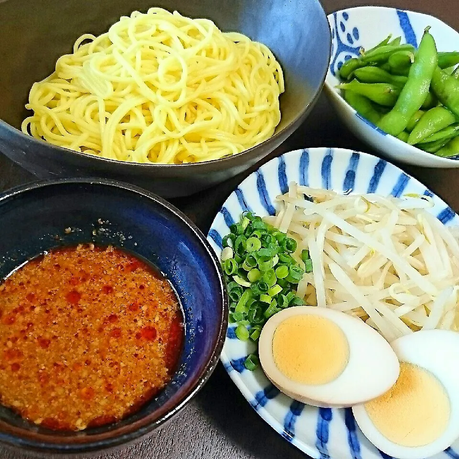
**The egg yolk @ column 411, row 408: how wide?**
~3.2 centimeters

**Let me know the depth of the green soybean pod @ column 412, row 87.**
~35.1 centimeters

**Actual length of the halved soft-boiled egg @ column 325, row 356, please.**
~6.0 centimeters

**Could you estimate how far the egg yolk @ column 411, row 408 is from the camera?**
~28.4 centimeters

**How wide is the halved soft-boiled egg @ column 325, row 356, so I know how far to open the claw?**
~4.0 centimeters

**Need the green soybean pod @ column 412, row 87's length.**
~5.4 centimeters

